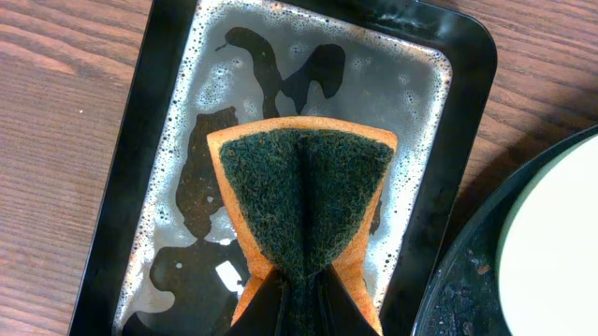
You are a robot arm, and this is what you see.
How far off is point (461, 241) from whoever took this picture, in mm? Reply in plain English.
By my estimate, point (461, 241) is 187 mm from the camera.
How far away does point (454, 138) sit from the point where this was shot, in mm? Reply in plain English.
The picture puts point (454, 138) at a depth of 182 mm.
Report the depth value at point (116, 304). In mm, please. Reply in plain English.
The distance between the lens and point (116, 304) is 202 mm.
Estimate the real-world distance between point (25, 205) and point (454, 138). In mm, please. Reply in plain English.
The segment joining point (25, 205) and point (454, 138) has a length of 283 mm.
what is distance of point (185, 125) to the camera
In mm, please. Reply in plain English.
From where the picture was taken, point (185, 125) is about 199 mm away.
